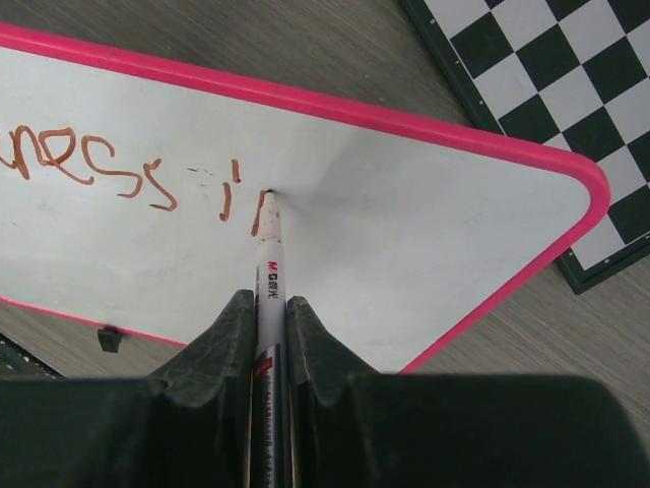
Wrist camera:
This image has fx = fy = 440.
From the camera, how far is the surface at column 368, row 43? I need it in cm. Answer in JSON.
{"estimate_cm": 35.5}
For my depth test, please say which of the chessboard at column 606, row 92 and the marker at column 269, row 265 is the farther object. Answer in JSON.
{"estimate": "chessboard"}
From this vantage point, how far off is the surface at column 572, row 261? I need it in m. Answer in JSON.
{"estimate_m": 0.374}
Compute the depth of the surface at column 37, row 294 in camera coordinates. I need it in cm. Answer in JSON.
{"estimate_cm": 31.3}
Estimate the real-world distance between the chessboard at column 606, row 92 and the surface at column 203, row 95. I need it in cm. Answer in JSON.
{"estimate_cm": 32.9}
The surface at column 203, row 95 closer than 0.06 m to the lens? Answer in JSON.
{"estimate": false}
